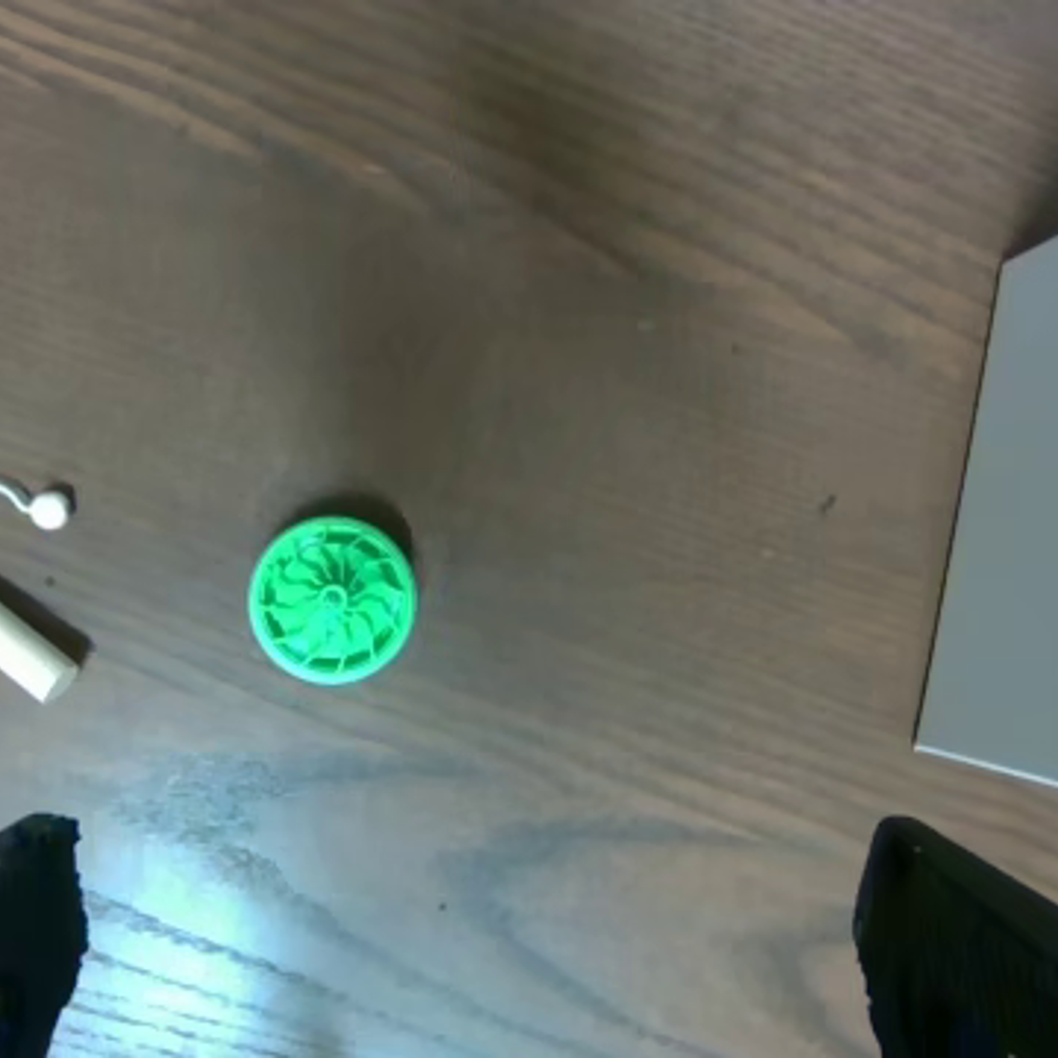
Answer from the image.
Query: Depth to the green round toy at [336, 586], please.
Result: Close to 30 cm.
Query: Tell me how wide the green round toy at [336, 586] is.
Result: The green round toy at [336, 586]: about 5 cm.
